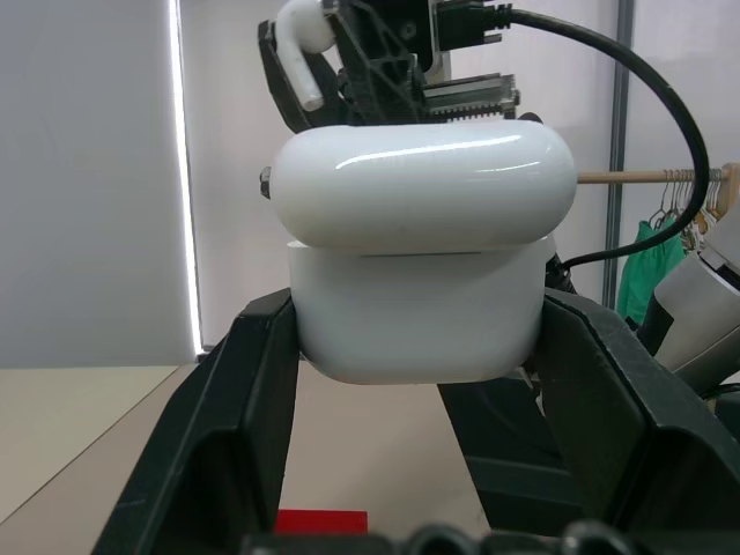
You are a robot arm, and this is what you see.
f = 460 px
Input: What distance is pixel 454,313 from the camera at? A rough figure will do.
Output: 0.09 metres
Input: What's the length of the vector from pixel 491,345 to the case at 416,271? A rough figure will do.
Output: 0.02 metres
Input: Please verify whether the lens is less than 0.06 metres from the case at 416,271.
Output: No
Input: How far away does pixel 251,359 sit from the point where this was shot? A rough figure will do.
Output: 0.07 metres
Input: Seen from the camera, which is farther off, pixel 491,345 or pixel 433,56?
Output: Pixel 433,56
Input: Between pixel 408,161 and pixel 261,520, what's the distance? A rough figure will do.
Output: 0.06 metres
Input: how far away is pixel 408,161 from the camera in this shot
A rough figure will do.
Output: 0.07 metres
